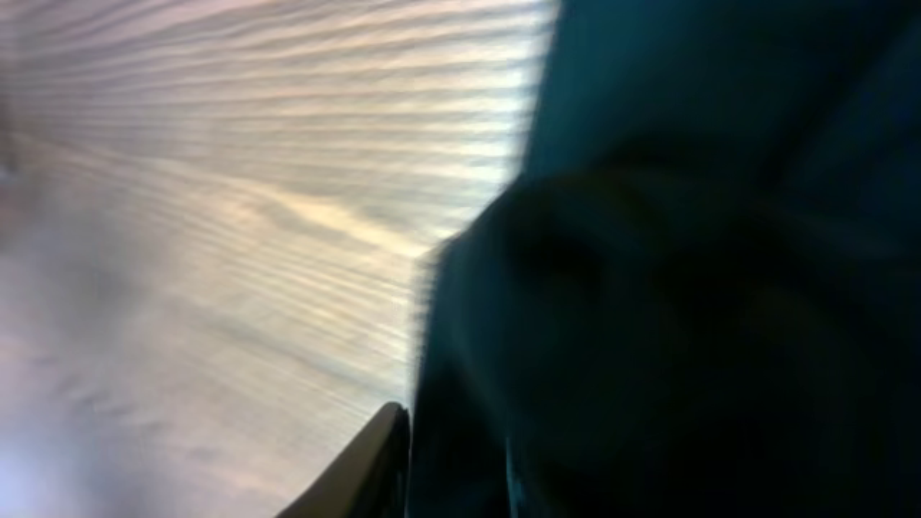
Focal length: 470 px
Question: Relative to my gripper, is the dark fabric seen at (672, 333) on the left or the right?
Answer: It's right for the dark fabric seen at (672, 333).

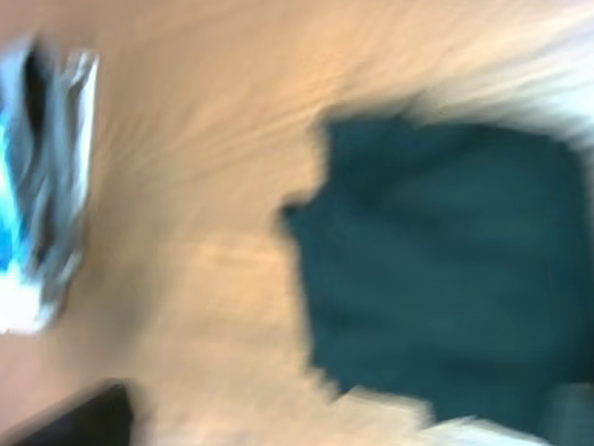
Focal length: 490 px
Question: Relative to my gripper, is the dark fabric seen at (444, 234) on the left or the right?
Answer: It's right for the dark fabric seen at (444, 234).

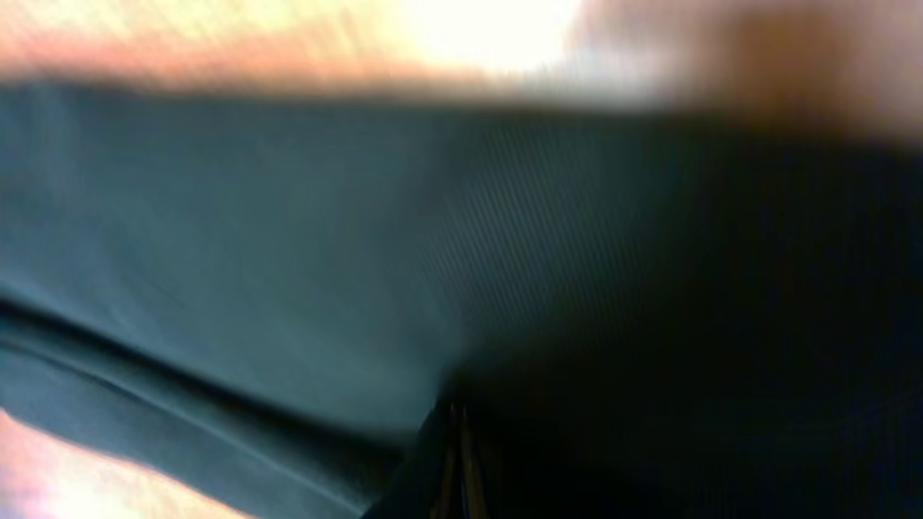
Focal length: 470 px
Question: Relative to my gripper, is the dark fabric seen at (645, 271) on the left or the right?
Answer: It's right for the dark fabric seen at (645, 271).

